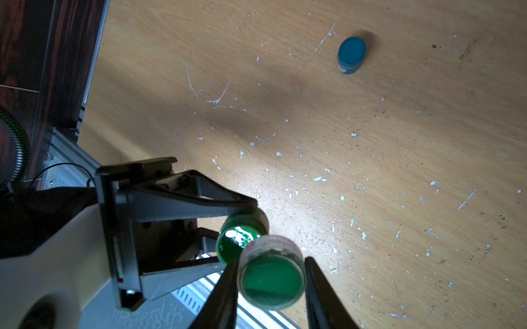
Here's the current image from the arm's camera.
Q: Would a ruler show the paint jar located at column 271, row 281 as wider than 0.5 in? (Y/N)
A: Y
Q: Estimate the distance from the camera to the paint jar located at column 271, row 281.
A: About 3.1 in from the camera.
